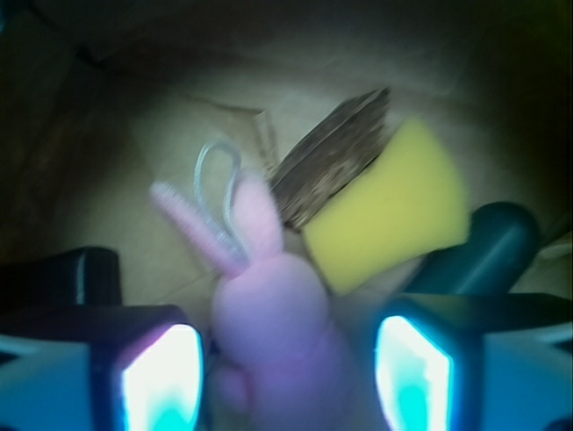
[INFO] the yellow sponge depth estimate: 9 centimetres
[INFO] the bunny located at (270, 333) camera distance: 9 centimetres
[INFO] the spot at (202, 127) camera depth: 13 centimetres
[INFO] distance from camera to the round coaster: Not in the image
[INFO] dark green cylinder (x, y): (489, 247)
